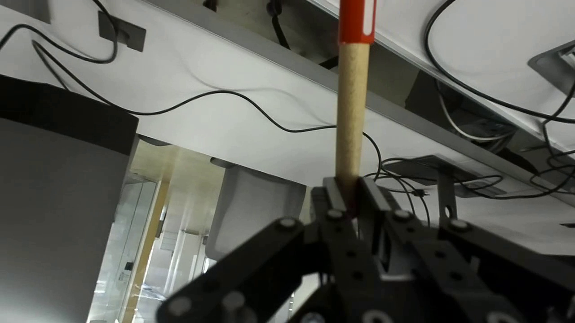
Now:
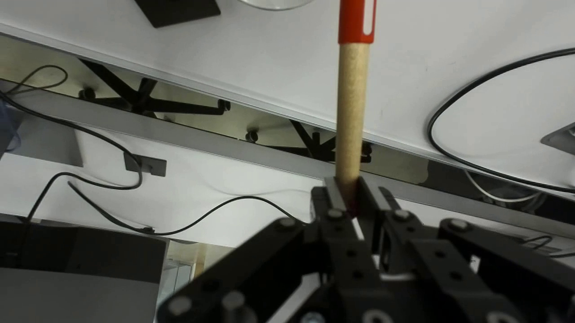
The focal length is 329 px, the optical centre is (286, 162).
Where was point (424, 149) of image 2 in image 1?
[417, 56]
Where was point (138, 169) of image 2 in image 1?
[113, 38]
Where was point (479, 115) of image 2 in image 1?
[481, 20]
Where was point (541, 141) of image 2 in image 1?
[529, 62]
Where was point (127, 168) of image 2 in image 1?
[101, 33]
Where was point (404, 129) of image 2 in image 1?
[402, 27]
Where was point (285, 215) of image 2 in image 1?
[262, 120]
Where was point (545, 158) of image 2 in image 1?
[525, 85]
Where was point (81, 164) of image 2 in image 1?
[48, 20]
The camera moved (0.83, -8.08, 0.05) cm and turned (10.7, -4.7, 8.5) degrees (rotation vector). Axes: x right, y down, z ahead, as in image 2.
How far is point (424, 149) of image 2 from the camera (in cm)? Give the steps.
Match in image 1: (417, 56)
Lens distortion: small
With the camera's turn undone = (417, 56) rotated by (-10.7, 4.7, -8.5) degrees = (430, 98)
Shift in y = 98 - 149 = -51 px
Pixels from centre = 98 - 162 = -64 px
Depth = (focal length * move down - pixels from centre * move ahead) / shift = (329 * (-8.08) - (-64) * 0.05) / (-51) = (-2658.32 - (-3.2)) / (-51) = -2655.12 / (-51) = 52.1 cm
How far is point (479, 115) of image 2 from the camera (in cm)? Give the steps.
Match in image 1: (481, 20)
Lens distortion: small
With the camera's turn undone = (481, 20) rotated by (-10.7, 4.7, -8.5) degrees = (485, 55)
Shift in y = 55 - 115 = -60 px
Pixels from centre = 55 - 162 = -107 px
Depth = (focal length * move down - pixels from centre * move ahead) / shift = (329 * (-8.08) - (-107) * 0.05) / (-60) = (-2658.32 - (-5.35)) / (-60) = -2652.97 / (-60) = 44.2 cm
